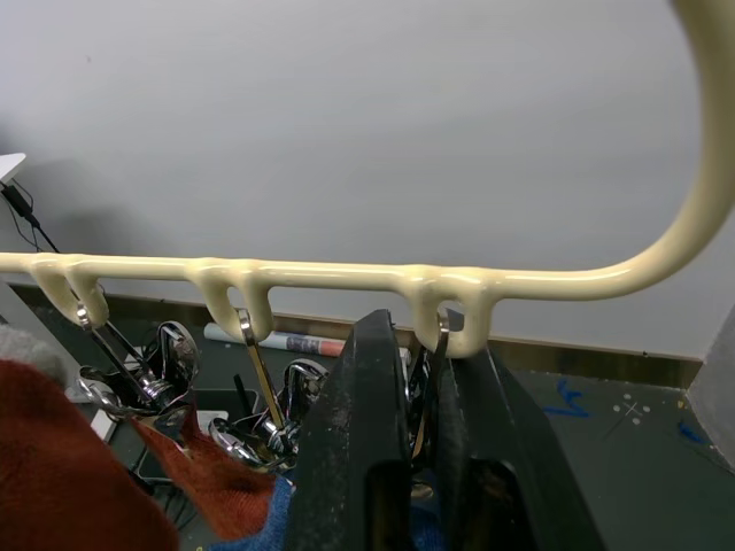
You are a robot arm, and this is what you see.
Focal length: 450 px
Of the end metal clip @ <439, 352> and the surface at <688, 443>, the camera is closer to the end metal clip @ <439, 352>.
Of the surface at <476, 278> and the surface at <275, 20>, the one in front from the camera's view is the surface at <476, 278>.
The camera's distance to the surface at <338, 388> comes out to 7.1 centimetres.
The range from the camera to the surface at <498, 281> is 7.1 centimetres.
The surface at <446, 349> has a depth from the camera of 7.7 centimetres.
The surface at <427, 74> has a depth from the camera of 71.9 centimetres.
